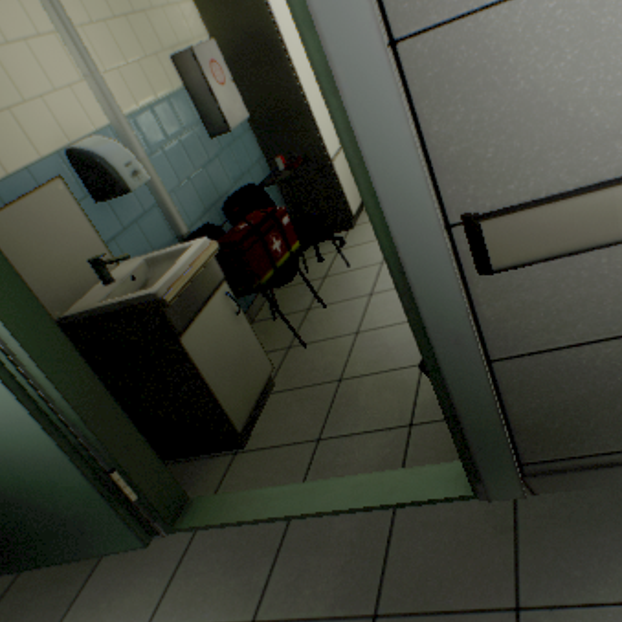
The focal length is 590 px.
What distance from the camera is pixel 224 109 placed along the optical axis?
183 inches

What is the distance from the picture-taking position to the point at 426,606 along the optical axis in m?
1.90

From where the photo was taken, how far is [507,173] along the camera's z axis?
61.2 inches

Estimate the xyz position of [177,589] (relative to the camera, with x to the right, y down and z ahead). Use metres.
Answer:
(-0.56, 1.19, 2.49)

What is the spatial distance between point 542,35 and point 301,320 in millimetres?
3066

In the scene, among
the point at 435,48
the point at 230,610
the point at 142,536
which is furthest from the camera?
the point at 142,536

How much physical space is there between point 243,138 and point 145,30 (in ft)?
3.68

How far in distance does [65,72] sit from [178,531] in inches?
99.5

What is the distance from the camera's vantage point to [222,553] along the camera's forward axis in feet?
8.41

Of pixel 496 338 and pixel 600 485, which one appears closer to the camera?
pixel 496 338

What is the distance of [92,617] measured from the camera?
257cm

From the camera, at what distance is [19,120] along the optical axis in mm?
3180

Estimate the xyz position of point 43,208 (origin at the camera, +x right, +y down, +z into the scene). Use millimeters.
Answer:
(-1272, -475, 3140)

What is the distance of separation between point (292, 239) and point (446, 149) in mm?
2510

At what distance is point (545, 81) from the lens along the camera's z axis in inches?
56.0

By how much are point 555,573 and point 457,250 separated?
1117 millimetres

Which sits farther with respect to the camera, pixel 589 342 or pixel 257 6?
pixel 257 6

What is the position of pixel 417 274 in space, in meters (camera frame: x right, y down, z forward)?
(0.33, -0.10, 1.75)

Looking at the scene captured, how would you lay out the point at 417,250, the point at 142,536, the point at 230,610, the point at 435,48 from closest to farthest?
the point at 435,48 → the point at 417,250 → the point at 230,610 → the point at 142,536

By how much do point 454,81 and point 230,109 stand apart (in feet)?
11.4

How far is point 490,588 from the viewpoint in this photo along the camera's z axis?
1846 mm

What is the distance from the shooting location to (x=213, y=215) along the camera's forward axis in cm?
452

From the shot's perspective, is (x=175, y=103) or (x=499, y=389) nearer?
(x=499, y=389)
